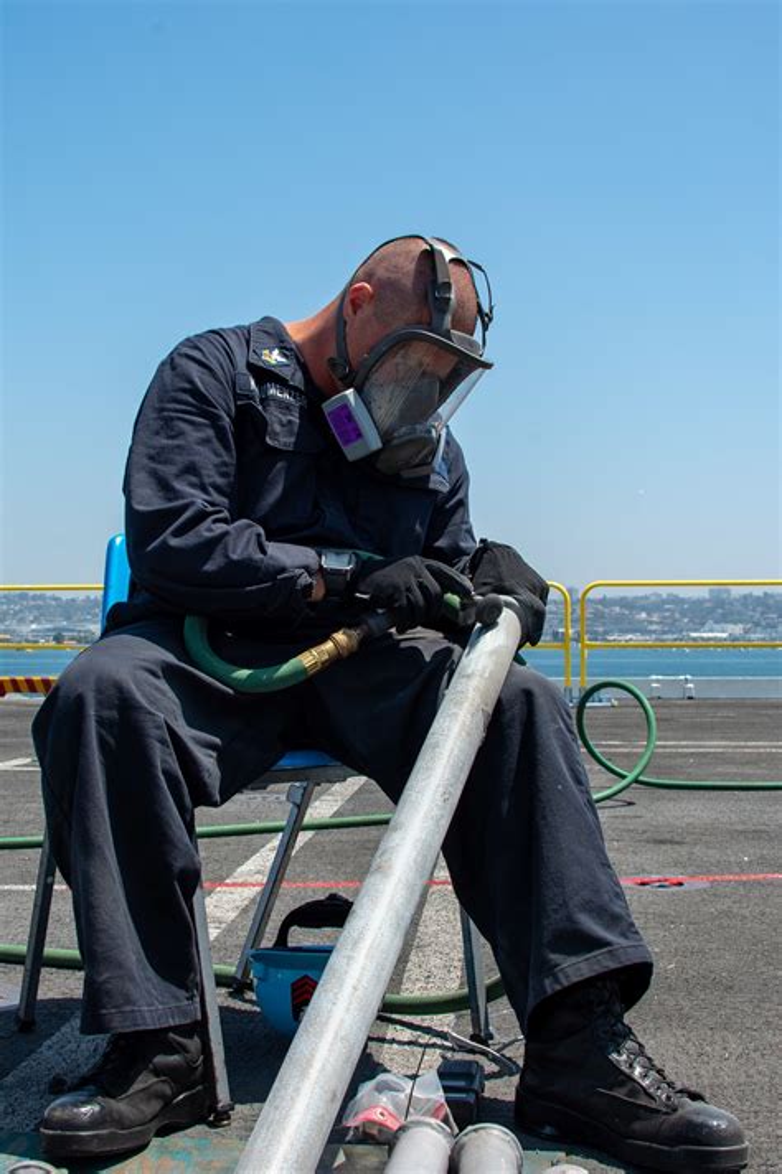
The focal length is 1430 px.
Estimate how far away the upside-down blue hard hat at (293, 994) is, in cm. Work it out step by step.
Endpoints: (291, 946), (291, 1037)
Physical span ≈ 19.4 cm
Span in the image = 1037 − 946 = 91 px
Depth = focal length × physical span ÷ span in the image = 1430 × 19.4 ÷ 91 = 304.9 cm
